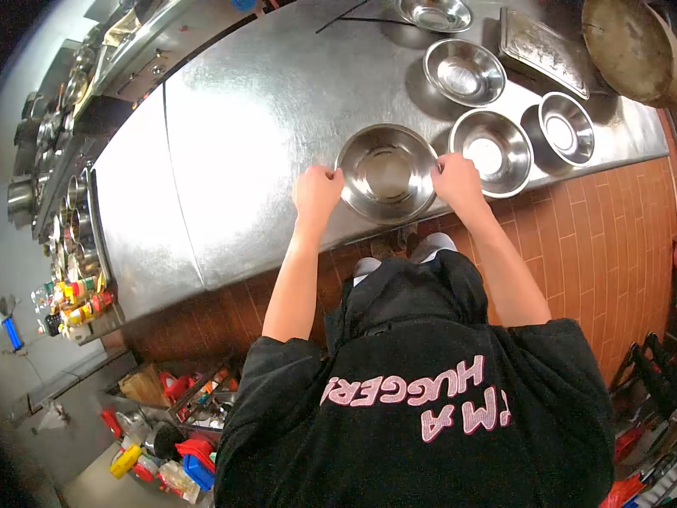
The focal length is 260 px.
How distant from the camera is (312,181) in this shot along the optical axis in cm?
42.0

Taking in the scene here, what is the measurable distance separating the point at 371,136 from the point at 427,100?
214mm

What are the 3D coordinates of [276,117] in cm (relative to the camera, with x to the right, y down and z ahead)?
(-15.7, -33.9, 56.9)

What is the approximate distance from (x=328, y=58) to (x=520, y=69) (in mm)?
491

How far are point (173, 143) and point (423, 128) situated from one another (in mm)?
720

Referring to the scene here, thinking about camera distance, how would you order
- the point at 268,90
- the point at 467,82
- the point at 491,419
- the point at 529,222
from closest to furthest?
the point at 491,419 → the point at 467,82 → the point at 268,90 → the point at 529,222

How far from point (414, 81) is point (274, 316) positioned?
1.963 ft

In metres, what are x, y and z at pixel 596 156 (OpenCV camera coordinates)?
(0.831, -0.343, 0.479)

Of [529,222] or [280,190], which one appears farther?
[529,222]

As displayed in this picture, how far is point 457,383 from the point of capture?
0.772 feet

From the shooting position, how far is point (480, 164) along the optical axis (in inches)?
19.27

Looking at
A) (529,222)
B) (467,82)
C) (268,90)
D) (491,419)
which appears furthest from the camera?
(529,222)

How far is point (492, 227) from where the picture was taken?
0.319 meters

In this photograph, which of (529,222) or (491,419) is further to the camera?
(529,222)

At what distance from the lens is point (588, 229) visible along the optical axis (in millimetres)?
1071

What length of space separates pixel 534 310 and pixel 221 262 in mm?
706

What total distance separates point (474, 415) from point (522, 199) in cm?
143.0

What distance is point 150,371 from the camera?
1734mm

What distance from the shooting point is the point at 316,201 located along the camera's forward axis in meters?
0.410

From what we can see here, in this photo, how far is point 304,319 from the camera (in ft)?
1.288

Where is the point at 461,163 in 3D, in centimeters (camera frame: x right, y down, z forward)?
(18.6, -14.2, 35.0)

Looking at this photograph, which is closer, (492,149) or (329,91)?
(492,149)

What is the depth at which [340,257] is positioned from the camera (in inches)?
57.14
